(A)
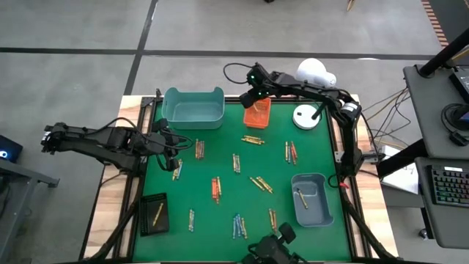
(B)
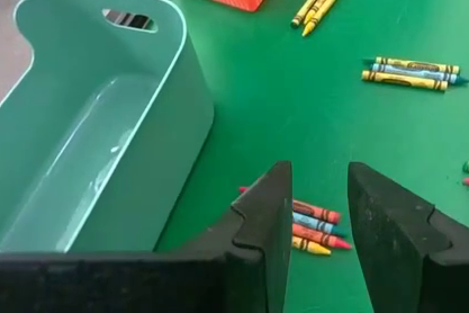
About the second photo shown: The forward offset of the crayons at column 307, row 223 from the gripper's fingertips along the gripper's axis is 0.153m.
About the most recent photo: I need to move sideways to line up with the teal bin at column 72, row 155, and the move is 0.232m left.
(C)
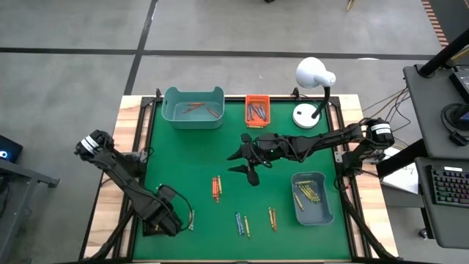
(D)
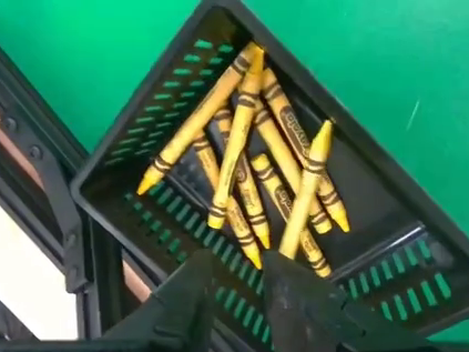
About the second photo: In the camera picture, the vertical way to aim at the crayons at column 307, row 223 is down.
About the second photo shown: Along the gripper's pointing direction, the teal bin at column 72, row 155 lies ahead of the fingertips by 0.237m.
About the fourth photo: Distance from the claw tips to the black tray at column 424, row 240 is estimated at 0.109m.
